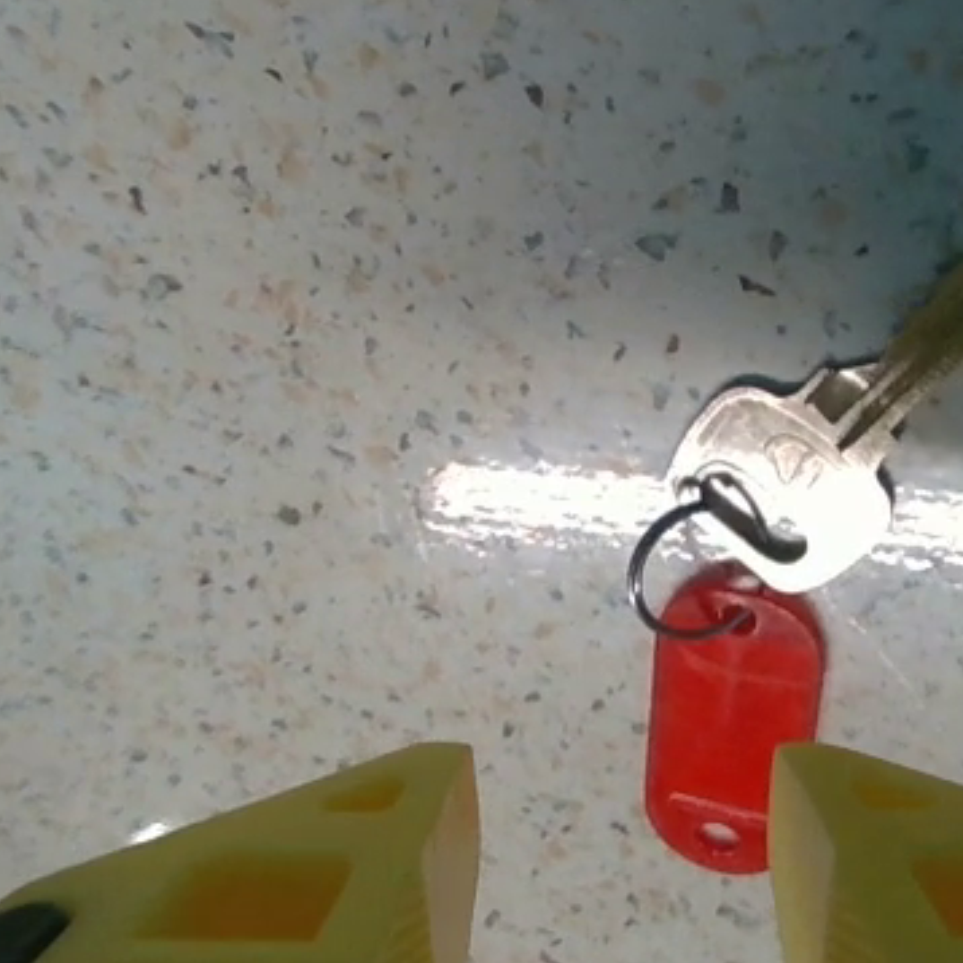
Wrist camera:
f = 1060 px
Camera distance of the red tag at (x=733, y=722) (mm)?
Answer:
Roughly 137mm
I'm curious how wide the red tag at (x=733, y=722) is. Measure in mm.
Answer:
Roughly 22mm
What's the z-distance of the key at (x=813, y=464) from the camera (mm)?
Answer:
Roughly 121mm
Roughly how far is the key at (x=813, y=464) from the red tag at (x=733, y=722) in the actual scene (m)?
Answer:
Roughly 0.039m
